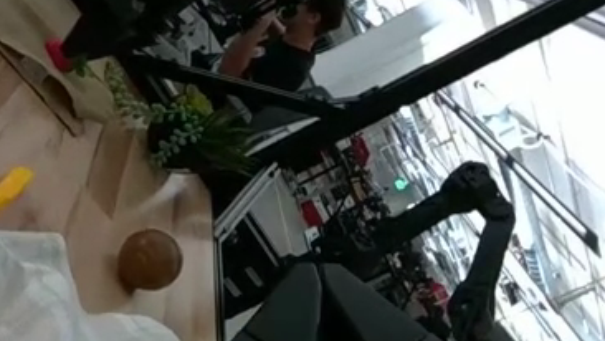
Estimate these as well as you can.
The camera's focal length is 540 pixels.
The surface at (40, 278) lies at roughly 0.31 m from the camera.
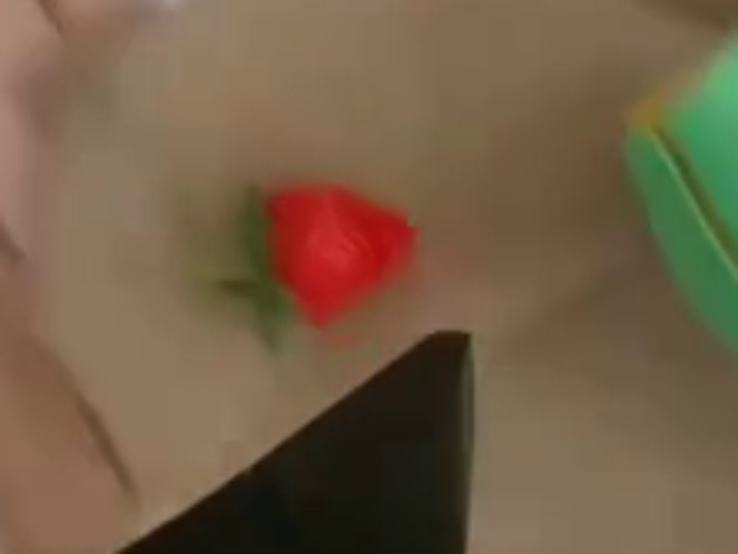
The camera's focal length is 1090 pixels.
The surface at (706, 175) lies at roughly 0.21 m from the camera.
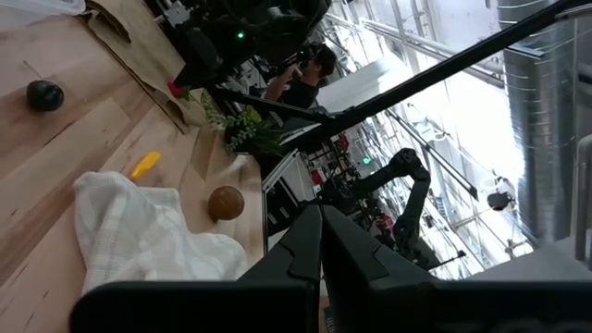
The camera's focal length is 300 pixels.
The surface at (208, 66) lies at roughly 0.46 m from the camera.
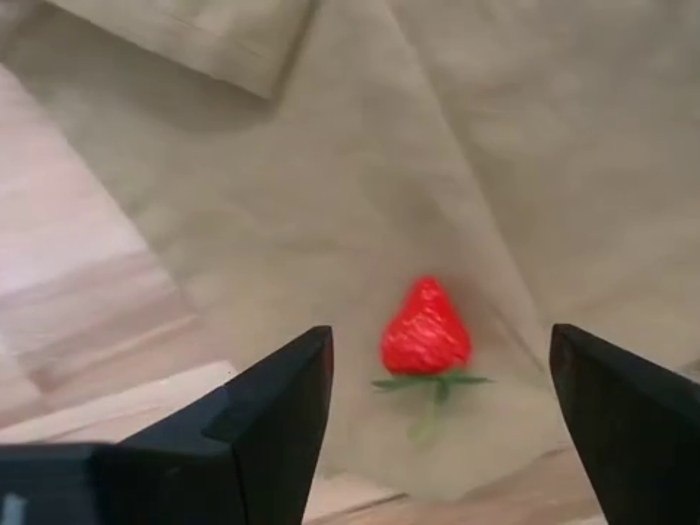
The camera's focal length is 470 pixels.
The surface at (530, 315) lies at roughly 0.18 m from the camera.
